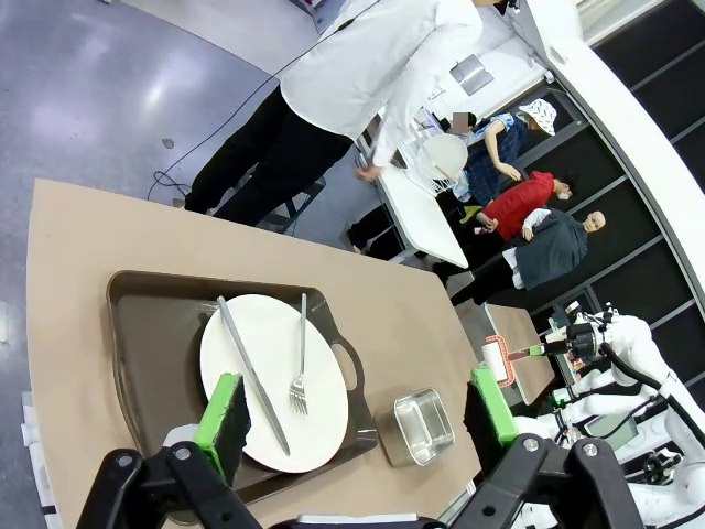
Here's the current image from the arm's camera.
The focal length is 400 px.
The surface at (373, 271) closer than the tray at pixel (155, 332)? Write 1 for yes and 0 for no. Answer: 0
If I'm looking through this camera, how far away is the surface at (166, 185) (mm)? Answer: 1674 millimetres
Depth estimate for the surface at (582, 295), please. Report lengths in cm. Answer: 397.0 centimetres
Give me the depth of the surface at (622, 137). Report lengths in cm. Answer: 366.6 centimetres
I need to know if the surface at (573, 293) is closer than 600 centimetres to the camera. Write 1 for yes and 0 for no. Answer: 1
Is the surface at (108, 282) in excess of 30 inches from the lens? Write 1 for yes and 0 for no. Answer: 0
